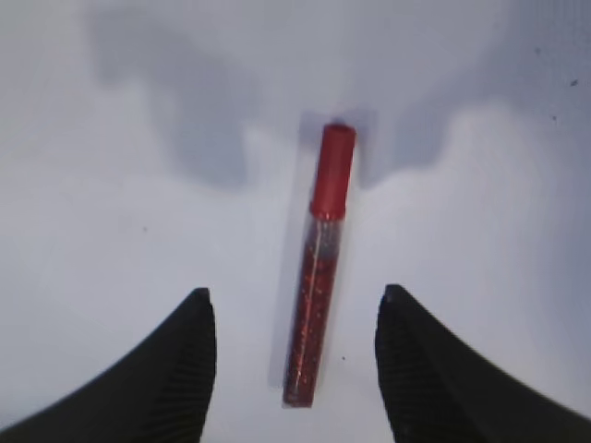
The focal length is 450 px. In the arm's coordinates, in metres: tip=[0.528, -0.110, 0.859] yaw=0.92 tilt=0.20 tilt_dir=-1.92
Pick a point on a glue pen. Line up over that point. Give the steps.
Glue pen: at (319, 267)
Going straight down, the gripper lands at: (316, 211)
Gap right in the image ~ 0.002 m
Gap up in the image ~ -0.024 m
Image right, in the arm's axes = (cos(yaw), sin(yaw)) = (cos(0.92), sin(0.92)) = (0.606, 0.796)
Image up, in the arm's axes = (-sin(yaw), cos(yaw)) = (-0.796, 0.606)
Move = gap right * image right + gap up * image up = 0.002 * (0.606, 0.796) + (-0.024) * (-0.796, 0.606) = (0.020, -0.013) m
Target = tip + move = (0.528, -0.110) + (0.020, -0.013) = (0.548, -0.123) m
Length of the move = sqrt(0.020**2 + (-0.013)**2) = 0.024 m
Lined up before moving (within 0.02 m)? 0.024 >= 0.02, so no
